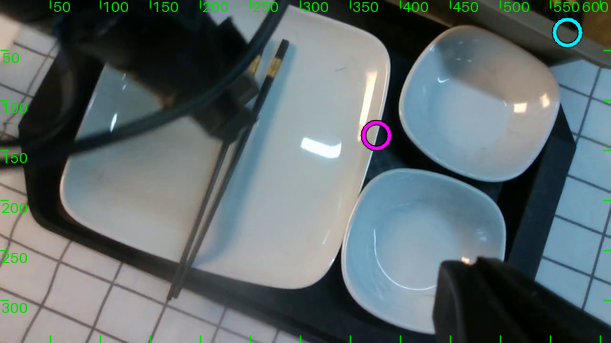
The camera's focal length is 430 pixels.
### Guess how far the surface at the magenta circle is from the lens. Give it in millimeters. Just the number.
376

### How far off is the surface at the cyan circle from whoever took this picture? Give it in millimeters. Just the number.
321

